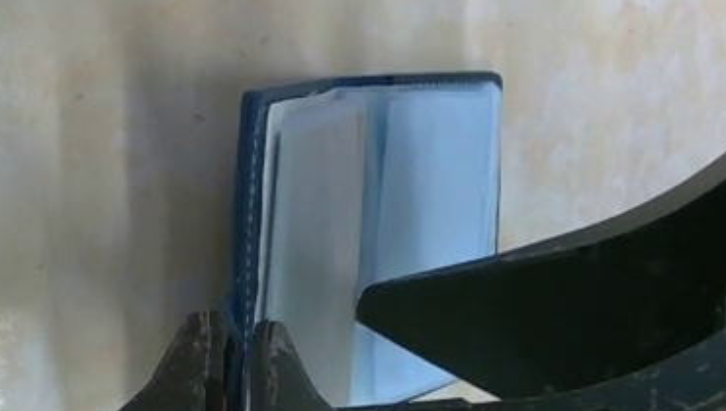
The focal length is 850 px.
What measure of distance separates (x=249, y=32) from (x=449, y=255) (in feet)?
0.329

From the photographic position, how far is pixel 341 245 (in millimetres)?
232

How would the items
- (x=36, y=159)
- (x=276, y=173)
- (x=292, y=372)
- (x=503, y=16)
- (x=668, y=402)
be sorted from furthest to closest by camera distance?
(x=503, y=16) > (x=276, y=173) > (x=36, y=159) > (x=668, y=402) > (x=292, y=372)

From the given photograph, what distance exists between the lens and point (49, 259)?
17.5 cm

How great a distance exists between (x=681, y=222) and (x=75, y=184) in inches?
5.40

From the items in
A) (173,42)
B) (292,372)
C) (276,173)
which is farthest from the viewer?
(276,173)

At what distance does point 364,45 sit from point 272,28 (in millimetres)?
36

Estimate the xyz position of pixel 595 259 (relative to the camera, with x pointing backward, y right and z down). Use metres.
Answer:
(-0.214, 0.055, 0.013)

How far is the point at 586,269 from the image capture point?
0.216 m

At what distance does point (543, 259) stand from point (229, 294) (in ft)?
0.258

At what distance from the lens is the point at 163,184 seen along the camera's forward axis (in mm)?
196

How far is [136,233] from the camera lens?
192mm

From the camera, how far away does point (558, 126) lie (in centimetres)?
33.3

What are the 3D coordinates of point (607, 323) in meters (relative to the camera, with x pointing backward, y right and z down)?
(-0.220, 0.059, 0.030)

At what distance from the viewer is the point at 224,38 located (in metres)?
0.205

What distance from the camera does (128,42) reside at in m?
0.184

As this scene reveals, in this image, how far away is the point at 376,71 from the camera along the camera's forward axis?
24.9 centimetres

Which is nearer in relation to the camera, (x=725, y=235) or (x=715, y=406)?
(x=715, y=406)

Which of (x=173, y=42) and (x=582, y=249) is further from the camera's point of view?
(x=582, y=249)

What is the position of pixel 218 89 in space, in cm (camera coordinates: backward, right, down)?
(-20.5, -3.6, -2.8)

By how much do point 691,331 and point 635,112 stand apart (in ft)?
0.606

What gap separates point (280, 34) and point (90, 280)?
0.265ft

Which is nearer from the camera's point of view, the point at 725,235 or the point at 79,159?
the point at 79,159
